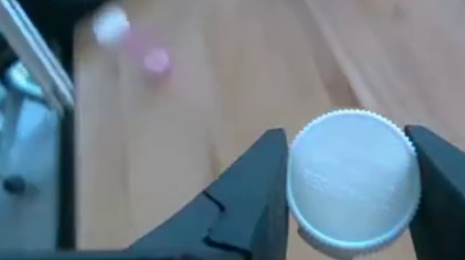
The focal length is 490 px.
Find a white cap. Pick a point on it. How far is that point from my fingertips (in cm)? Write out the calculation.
Where the fingertips would meet: at (349, 148), depth ≈ 10.9 cm
White cap: at (354, 171), depth ≈ 9.2 cm
Forward = object depth − fingertip depth = 9.2 − 10.9 = -1.7 cm
Right of the fingertips ≈ -0.1 cm
Down from the fingertips ≈ 0.1 cm
Straight-line distance = √(forward² + right² + down²) = √((-1.7)² + (-0.1)² + 0.1²) = 1.7 cm
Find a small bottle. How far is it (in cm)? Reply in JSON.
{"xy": [116, 35], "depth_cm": 36.2}
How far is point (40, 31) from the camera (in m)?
0.494
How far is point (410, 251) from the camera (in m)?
0.238
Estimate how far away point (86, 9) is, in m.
0.503
